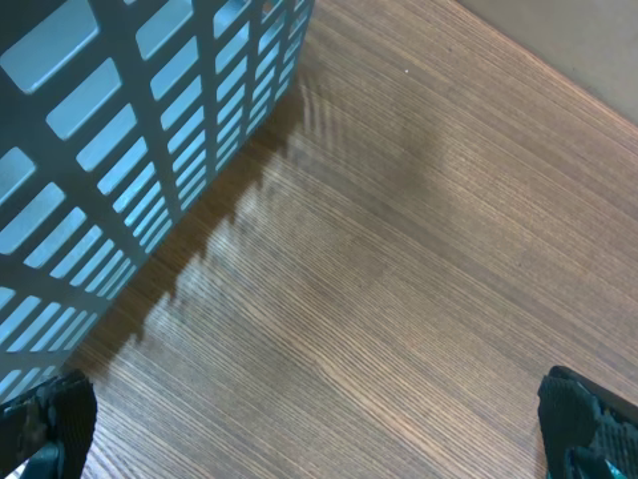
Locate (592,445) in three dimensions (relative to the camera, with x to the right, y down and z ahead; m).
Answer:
(0.047, 0.036, 0.074)

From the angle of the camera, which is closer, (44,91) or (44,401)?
(44,401)

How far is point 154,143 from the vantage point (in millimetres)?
186

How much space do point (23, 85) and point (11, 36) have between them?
1.3cm

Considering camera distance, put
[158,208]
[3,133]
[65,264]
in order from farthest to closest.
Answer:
1. [158,208]
2. [65,264]
3. [3,133]

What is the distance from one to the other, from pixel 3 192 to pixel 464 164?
1.169ft

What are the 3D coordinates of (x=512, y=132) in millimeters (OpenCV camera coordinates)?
(185, -103, 411)

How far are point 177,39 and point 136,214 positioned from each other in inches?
3.93

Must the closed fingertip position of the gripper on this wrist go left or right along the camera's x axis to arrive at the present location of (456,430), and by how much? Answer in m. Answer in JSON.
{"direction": "right", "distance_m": 0.102}

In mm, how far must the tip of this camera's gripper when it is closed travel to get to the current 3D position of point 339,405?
235

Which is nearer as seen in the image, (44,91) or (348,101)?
(44,91)

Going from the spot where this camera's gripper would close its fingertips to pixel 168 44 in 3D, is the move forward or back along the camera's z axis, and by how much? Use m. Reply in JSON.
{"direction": "forward", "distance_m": 0.051}

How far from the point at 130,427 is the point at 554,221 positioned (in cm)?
38.2

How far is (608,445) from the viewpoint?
7.0 cm

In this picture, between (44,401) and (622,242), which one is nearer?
(44,401)

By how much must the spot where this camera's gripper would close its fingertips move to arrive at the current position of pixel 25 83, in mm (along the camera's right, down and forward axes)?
(-70, -71, 8)

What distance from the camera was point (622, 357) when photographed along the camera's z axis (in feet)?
1.156

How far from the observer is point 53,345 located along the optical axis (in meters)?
0.232

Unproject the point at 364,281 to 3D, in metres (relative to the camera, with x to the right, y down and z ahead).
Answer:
(0.037, 0.033, 0.345)

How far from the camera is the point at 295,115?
1.272 feet

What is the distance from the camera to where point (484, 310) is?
1.150 feet

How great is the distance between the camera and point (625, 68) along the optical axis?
0.399m

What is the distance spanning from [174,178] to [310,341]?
0.518 feet

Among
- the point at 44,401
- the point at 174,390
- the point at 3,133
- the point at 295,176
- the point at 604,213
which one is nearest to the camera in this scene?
the point at 44,401

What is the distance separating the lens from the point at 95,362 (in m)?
0.302

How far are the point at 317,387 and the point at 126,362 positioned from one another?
13.7 cm

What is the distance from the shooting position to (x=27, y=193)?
127 millimetres
